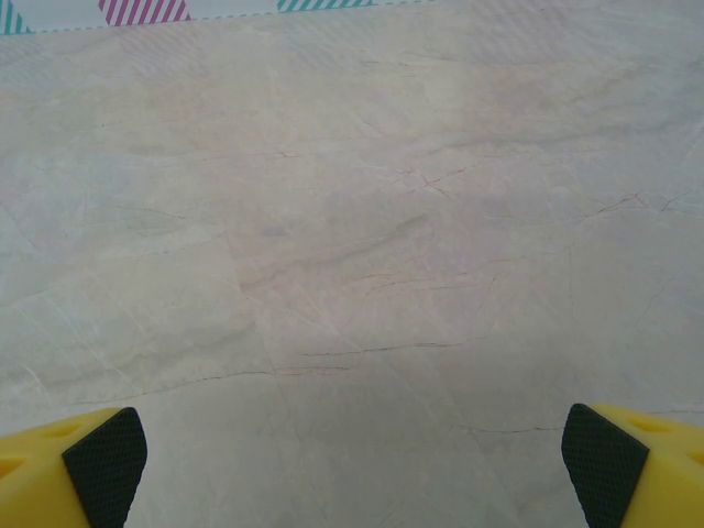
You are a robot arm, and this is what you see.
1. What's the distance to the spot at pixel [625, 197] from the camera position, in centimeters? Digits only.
20.6
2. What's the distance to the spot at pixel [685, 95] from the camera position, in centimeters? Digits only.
24.7
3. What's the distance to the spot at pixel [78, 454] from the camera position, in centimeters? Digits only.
7.3
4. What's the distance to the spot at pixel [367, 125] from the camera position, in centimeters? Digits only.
26.3
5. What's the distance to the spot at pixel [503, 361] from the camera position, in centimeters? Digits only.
16.4
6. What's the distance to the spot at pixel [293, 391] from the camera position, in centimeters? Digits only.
16.7
